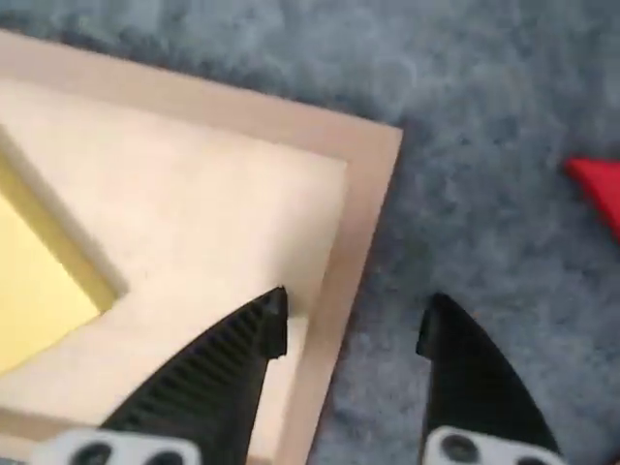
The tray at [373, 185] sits 11.2 centimetres from the camera.
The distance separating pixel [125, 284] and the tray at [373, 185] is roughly 7.8 centimetres.
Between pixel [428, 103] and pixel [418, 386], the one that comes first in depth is pixel [428, 103].
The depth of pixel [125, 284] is 13.0 centimetres.
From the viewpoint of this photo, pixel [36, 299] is 12.3 centimetres away.
